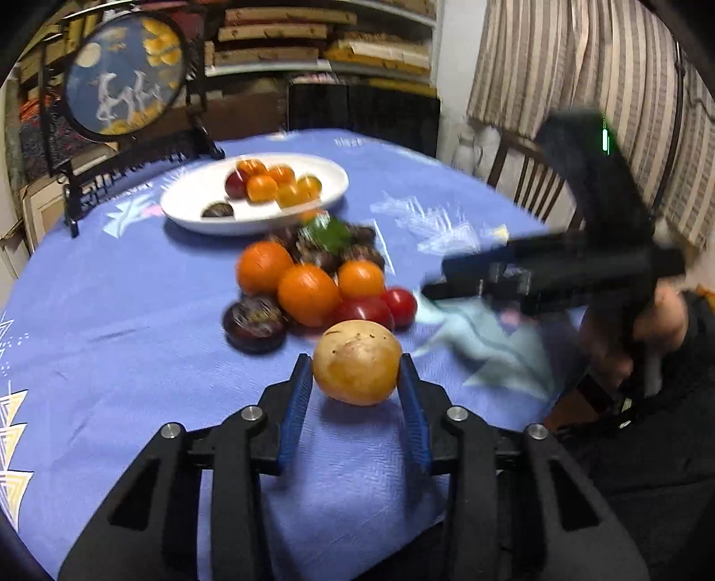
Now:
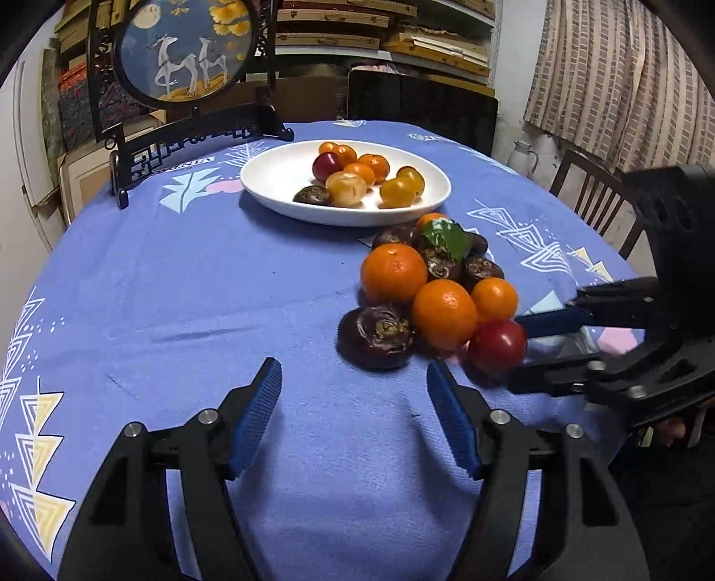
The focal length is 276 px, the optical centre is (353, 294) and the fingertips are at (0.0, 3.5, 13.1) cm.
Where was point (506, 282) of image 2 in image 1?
[370, 262]
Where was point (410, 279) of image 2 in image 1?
[273, 271]
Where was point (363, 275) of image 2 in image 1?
[237, 273]
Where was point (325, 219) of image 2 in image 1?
[221, 229]
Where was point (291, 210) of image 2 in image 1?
[198, 226]
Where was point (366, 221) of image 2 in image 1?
[260, 228]
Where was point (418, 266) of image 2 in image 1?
[284, 259]
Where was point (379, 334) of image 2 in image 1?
[251, 321]
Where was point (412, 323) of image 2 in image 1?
[282, 308]
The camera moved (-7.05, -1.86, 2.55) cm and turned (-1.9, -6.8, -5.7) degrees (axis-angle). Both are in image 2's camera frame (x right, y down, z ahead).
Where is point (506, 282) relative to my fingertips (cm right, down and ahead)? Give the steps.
Match in image 1: (370, 262)
Lens distortion: too large to triangulate
Depth ≈ 18.2 cm
Right of the camera ≈ 11.3 cm
Down from the camera ≈ -0.9 cm
Offset = (right, down, depth) − fingertips = (11.3, -0.9, 18.2) − (0.0, 3.5, 13.1) = (11.3, -4.4, 5.1) cm
Would the fingertips close on that exact spot? no
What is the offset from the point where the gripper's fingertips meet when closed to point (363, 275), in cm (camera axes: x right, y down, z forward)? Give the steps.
Match in image 1: (237, 273)
Lens distortion: too large to triangulate
Depth ≈ 18.3 cm
Right of the camera = (x − centre x) × depth ÷ focal length = (363 − 353) × 18.3 ÷ 276 = 0.7 cm
Down from the camera = (y − centre y) × depth ÷ focal length = (275 − 294) × 18.3 ÷ 276 = -1.3 cm
Offset = (right, down, depth) − fingertips = (0.7, -1.3, 18.3) − (0.0, 3.5, 13.1) = (0.7, -4.8, 5.2) cm
Would the fingertips close on that exact spot? no
